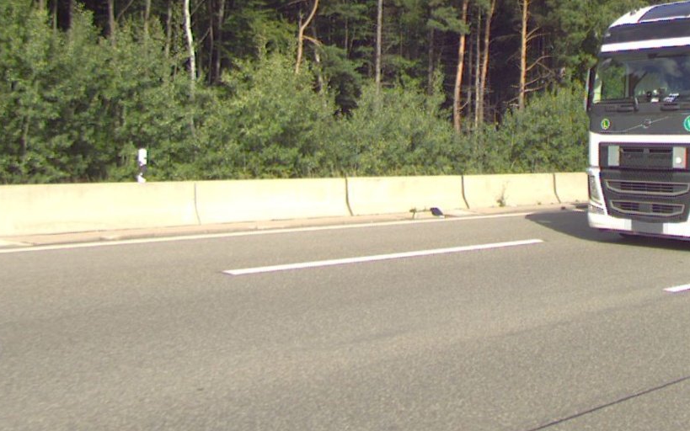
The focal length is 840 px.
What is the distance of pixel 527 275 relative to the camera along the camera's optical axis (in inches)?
379

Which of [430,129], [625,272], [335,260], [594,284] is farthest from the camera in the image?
[430,129]

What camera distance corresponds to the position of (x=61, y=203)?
1370 centimetres

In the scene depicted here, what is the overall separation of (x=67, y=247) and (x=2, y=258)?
1226mm

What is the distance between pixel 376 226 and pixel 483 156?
103 feet

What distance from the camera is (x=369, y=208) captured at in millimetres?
17620

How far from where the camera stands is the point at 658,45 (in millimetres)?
12521

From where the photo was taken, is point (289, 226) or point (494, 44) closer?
point (289, 226)

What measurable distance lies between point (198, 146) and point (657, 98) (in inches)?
1080

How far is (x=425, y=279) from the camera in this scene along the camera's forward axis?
9.33 meters

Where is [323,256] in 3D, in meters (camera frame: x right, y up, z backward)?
(-0.28, -0.52, -11.28)

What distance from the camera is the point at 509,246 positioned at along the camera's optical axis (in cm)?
1247

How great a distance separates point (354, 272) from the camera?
9.96 m

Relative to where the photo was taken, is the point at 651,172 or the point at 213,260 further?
the point at 651,172

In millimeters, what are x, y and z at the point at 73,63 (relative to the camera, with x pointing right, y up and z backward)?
(-10115, 5498, -31274)

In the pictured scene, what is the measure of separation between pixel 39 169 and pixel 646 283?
25733 millimetres

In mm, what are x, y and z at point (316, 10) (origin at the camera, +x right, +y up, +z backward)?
(-1736, 12228, -51117)

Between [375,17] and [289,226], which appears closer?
[289,226]

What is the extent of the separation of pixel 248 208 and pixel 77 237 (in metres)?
3.61

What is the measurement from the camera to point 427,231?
14686 millimetres

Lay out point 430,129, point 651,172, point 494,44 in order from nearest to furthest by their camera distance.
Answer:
point 651,172
point 430,129
point 494,44

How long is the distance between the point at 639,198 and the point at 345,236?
473cm

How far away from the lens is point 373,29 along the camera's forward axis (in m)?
65.1
